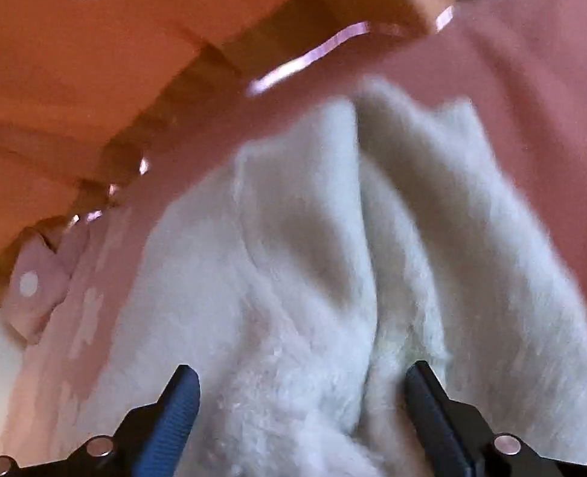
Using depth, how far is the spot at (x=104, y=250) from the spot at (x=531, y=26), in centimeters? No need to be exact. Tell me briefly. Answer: It's about 59 cm.
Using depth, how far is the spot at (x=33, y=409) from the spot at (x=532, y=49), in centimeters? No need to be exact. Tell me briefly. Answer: It's about 78 cm.
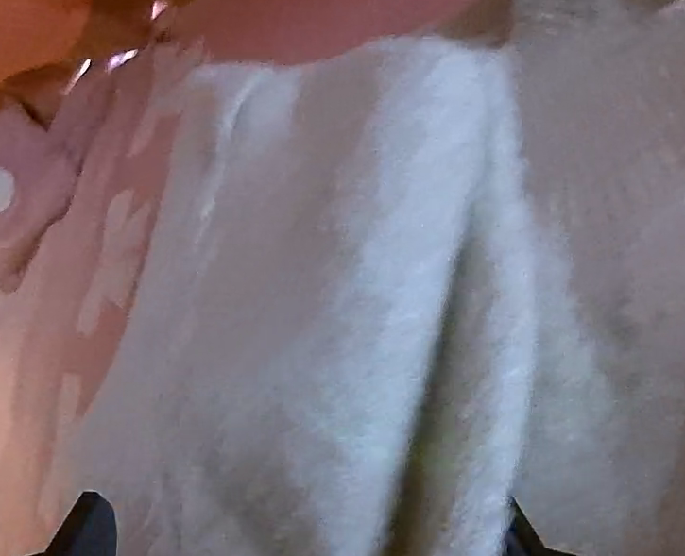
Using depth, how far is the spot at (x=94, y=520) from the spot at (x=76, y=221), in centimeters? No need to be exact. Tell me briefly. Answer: It's about 45 cm.
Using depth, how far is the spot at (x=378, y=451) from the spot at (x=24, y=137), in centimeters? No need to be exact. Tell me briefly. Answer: It's about 53 cm.
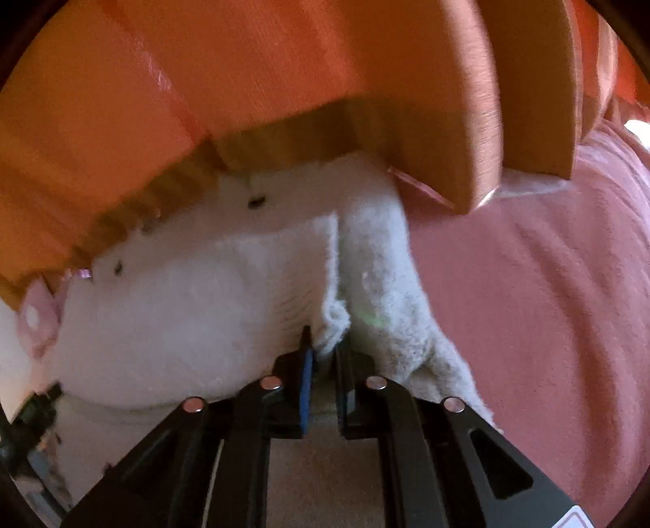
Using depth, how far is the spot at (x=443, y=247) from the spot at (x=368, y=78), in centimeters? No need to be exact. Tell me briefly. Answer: It's about 13 cm.
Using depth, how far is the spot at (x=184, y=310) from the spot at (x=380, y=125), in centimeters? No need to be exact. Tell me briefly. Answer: It's about 21 cm.
